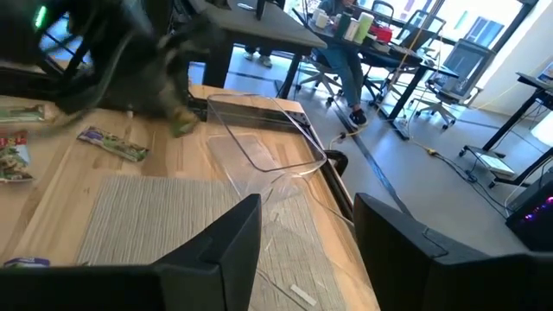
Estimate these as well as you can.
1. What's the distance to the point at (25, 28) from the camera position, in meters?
0.184 m from the camera.
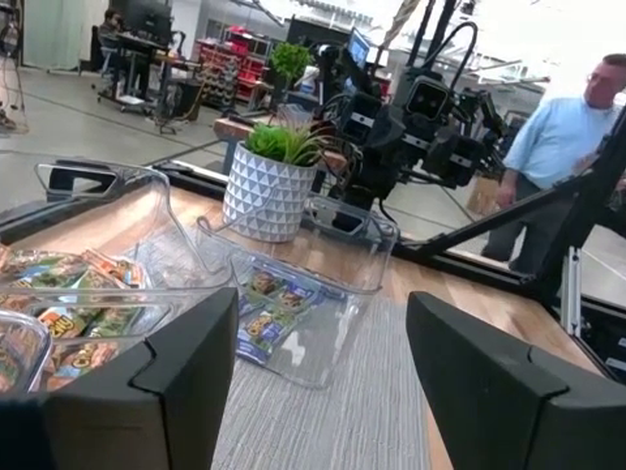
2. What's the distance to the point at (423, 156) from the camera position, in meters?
0.570 m from the camera.
